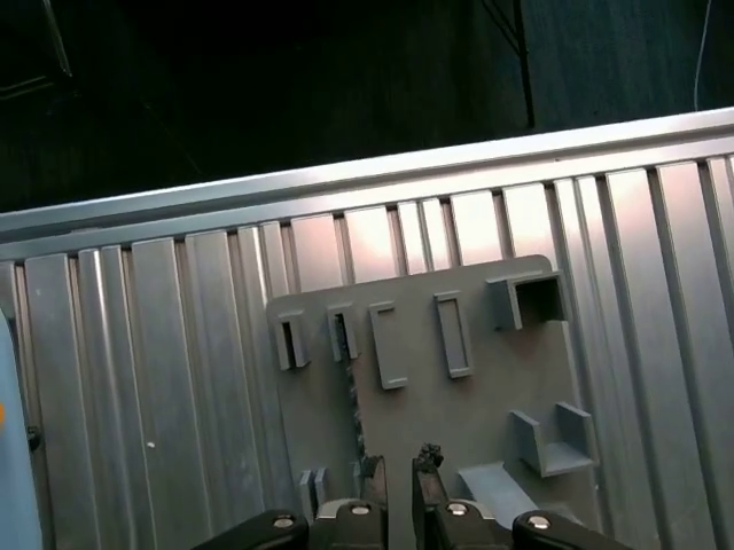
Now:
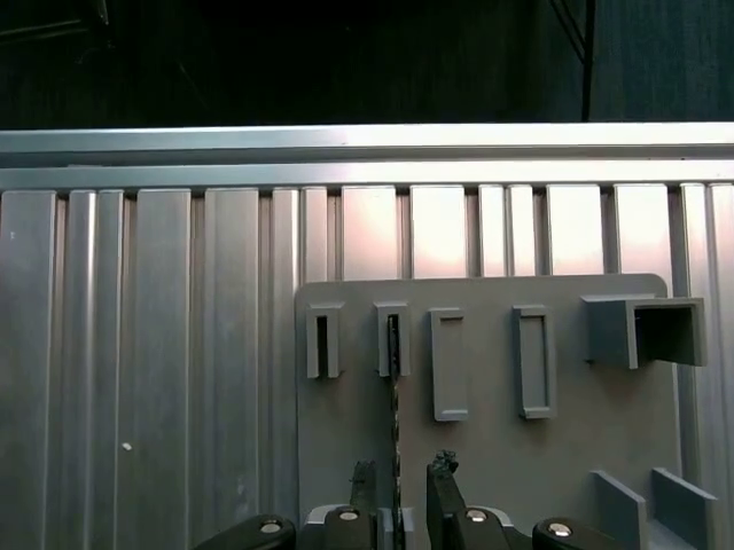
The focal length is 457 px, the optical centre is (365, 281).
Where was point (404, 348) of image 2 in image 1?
[350, 337]
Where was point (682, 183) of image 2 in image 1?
[555, 180]
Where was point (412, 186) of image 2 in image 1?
[345, 211]
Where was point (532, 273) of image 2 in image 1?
[447, 266]
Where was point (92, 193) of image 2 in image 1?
[95, 250]
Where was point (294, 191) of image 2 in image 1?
[254, 228]
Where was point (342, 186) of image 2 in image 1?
[290, 218]
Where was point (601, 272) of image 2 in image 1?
[500, 257]
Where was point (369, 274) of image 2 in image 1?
[321, 284]
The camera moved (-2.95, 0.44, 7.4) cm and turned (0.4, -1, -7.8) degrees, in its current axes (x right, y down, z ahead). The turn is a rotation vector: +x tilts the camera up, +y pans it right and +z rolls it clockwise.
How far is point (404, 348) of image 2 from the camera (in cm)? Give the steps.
In image 1: (350, 337)
Lens distortion: small
Corrected for the turn = (350, 337) rotated by (-0.4, 1, 7.8) degrees = (350, 338)
Shift in x = 350 - 404 = -54 px
Pixels from centre = 350 - 365 = -15 px
Depth = (focal length * move right - pixels from centre * move ahead) / shift = (457 * (-2.95) - (-15) * 7.4) / (-54) = (-1348.15 - (-111)) / (-54) = -1237.15 / (-54) = 22.9 cm
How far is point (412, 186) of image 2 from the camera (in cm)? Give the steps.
In image 1: (345, 211)
Lens distortion: small
Corrected for the turn = (345, 211) rotated by (-0.4, 1, 7.8) degrees = (362, 213)
Shift in x = 362 - 412 = -50 px
Pixels from centre = 362 - 365 = -3 px
Depth = (focal length * move right - pixels from centre * move ahead) / shift = (457 * (-2.95) - (-3) * 7.4) / (-50) = (-1348.15 - (-22.2)) / (-50) = -1325.95 / (-50) = 26.5 cm
